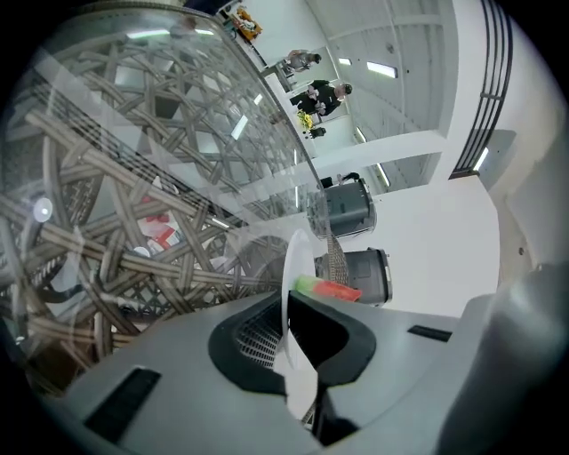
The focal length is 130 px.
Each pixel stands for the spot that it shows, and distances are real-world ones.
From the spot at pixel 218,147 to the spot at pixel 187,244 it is 0.09 metres.
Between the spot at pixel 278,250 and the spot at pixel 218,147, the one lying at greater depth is the spot at pixel 278,250.
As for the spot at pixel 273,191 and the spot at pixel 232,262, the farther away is the spot at pixel 273,191.
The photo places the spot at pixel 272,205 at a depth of 0.17 metres.
